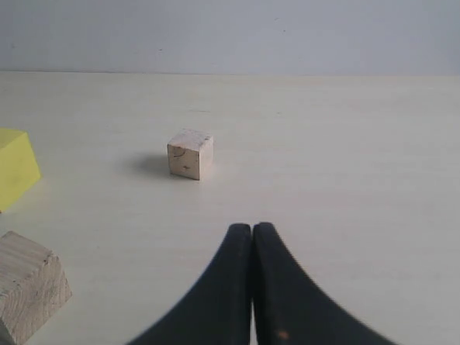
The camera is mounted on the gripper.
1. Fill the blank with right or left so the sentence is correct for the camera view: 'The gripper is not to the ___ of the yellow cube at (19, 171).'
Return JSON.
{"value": "left"}
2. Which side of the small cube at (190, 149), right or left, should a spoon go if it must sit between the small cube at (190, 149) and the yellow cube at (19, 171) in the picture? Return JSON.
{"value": "left"}
